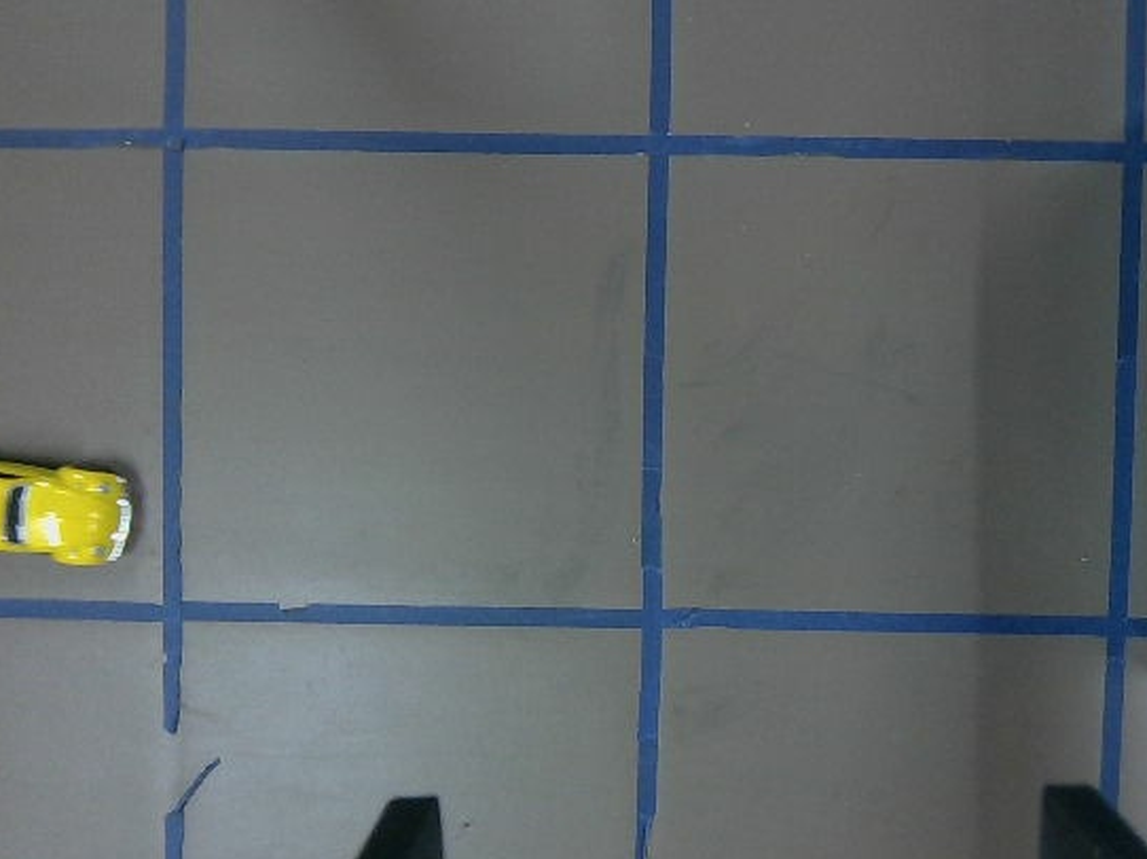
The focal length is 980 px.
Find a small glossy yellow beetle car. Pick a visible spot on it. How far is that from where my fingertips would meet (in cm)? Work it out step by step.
Where the fingertips would meet: at (734, 811), depth ~ 16.0 cm
Small glossy yellow beetle car: at (68, 515), depth ~ 48.6 cm
Ahead = object depth - fingertip depth = 48.6 - 16.0 = 32.6 cm
Right of the fingertips ~ -30.5 cm
Down from the fingertips ~ -2.9 cm
Straight-line distance = sqrt(ahead**2 + right**2 + down**2) = sqrt(32.6**2 + (-30.5)**2 + (-2.9)**2) = 44.7 cm
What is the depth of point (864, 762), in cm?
51.0
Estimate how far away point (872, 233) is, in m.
0.494
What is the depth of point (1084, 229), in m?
0.493
